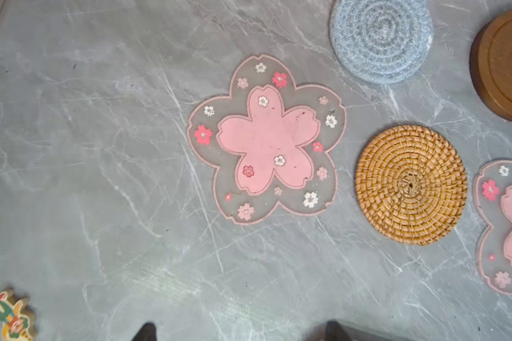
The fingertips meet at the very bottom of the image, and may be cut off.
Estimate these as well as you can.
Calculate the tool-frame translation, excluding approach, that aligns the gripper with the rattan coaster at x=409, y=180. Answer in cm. 16.1 centimeters to the right, then 5.3 centimeters down.
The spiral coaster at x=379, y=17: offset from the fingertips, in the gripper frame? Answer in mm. 137 millimeters to the right, then 77 millimeters up, then 271 millimeters forward.
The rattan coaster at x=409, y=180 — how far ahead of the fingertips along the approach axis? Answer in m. ~0.192 meters.
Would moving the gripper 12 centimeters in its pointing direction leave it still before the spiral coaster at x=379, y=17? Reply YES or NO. YES.
